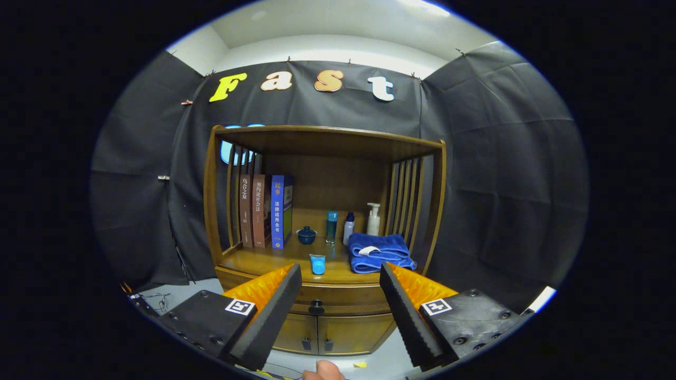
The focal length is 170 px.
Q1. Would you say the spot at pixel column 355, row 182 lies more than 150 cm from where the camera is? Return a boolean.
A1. False

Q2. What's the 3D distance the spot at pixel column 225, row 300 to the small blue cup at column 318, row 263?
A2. 36.5 cm.

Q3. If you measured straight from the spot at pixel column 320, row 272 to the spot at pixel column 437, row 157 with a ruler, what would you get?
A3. 43.9 cm.

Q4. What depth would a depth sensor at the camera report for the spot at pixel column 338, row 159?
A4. 67.7 cm.

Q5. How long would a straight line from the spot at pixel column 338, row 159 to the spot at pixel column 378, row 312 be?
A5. 63.6 cm.

